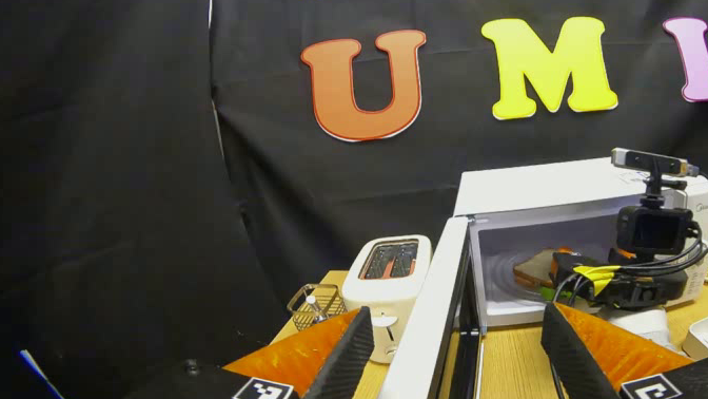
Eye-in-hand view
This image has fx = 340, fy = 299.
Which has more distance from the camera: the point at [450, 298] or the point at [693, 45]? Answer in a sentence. Between the point at [450, 298] and the point at [693, 45], the one that lies farther from the camera is the point at [693, 45].
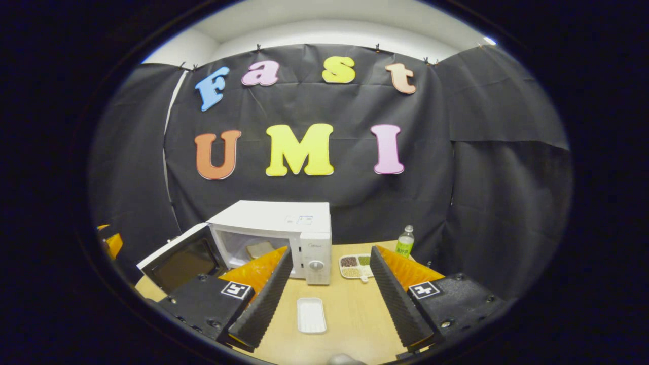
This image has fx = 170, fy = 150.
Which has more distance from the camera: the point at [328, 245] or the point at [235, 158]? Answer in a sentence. Between the point at [328, 245] and the point at [235, 158], the one that lies farther from the camera is the point at [235, 158].
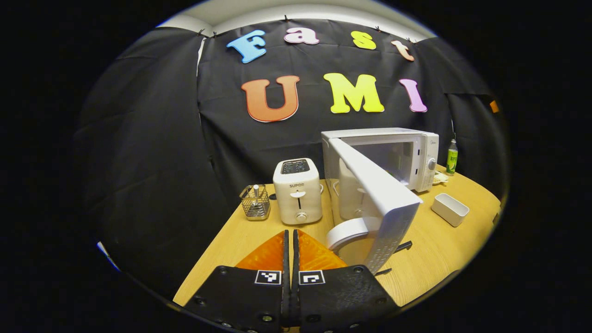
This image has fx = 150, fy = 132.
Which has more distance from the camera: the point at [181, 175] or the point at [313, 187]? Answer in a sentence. Between the point at [181, 175] and the point at [313, 187], the one that lies farther from the camera is the point at [181, 175].
